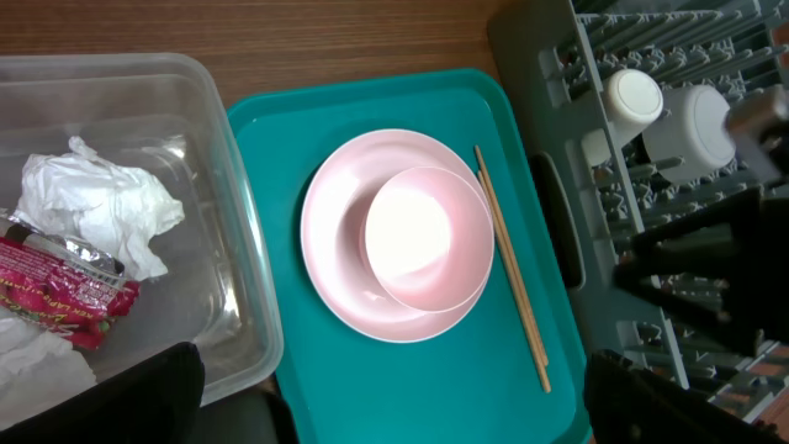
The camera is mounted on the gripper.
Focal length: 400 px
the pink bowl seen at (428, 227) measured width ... 11.5 cm
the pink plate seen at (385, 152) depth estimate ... 36.1 cm
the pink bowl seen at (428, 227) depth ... 37.5 cm
